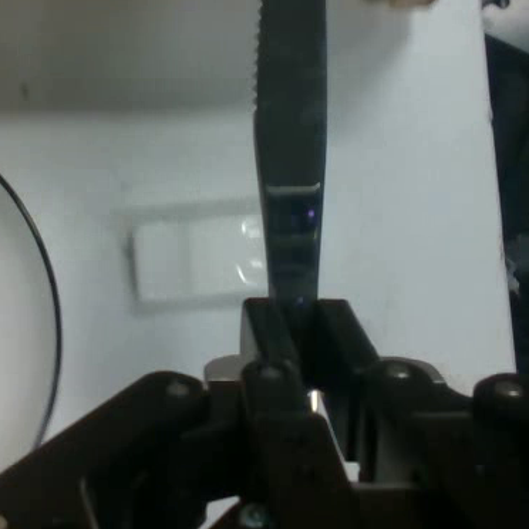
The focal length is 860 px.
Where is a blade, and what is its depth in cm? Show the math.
Position in the image: (289, 124)
Opposite edges: (256, 76), (326, 76)
Span in the image = 326 - 256 = 70 px
Physical span: about 1.4 cm
Depth = focal length * physical span / span in the image = 860 * 1.4 / 70 = 17.2 cm
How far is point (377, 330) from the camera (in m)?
0.354
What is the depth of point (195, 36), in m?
0.368
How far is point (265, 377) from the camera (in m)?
0.136
